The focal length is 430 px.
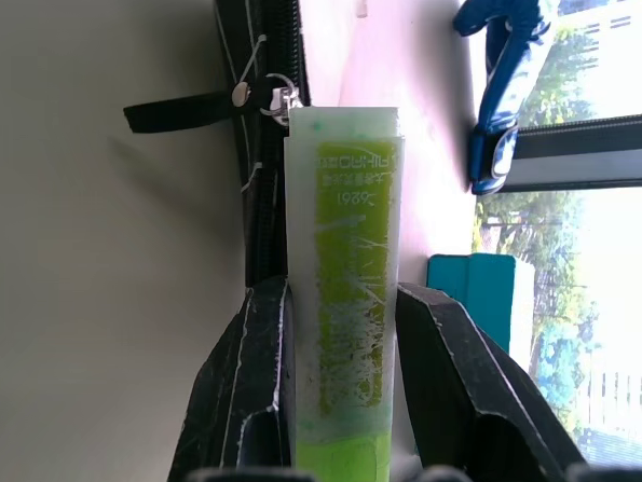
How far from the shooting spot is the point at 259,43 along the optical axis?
101mm

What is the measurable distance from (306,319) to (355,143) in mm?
40

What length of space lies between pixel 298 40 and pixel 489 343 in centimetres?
7.8

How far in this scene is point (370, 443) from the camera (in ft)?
0.338

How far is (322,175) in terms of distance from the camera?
89 mm

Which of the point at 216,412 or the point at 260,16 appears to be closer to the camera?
the point at 216,412

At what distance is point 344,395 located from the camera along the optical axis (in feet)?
0.324

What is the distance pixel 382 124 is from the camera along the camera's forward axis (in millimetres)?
89

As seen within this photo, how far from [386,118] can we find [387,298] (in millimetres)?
39

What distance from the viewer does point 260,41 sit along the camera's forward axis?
0.101 metres

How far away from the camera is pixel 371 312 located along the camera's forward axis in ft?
0.313

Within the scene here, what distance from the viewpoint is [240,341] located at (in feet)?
0.233

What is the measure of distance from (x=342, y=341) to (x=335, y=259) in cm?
1.9

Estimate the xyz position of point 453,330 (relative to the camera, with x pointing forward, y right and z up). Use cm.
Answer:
(7.5, 2.3, -1.6)

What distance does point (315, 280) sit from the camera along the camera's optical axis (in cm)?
9.4

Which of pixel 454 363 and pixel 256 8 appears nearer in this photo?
pixel 454 363

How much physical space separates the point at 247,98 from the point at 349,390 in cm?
7.4

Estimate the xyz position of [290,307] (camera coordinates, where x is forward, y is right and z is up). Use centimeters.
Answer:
(9.5, -0.7, -1.5)

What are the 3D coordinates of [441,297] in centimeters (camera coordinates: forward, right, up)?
(9.1, 2.6, -1.2)

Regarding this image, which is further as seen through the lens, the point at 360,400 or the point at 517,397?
the point at 360,400
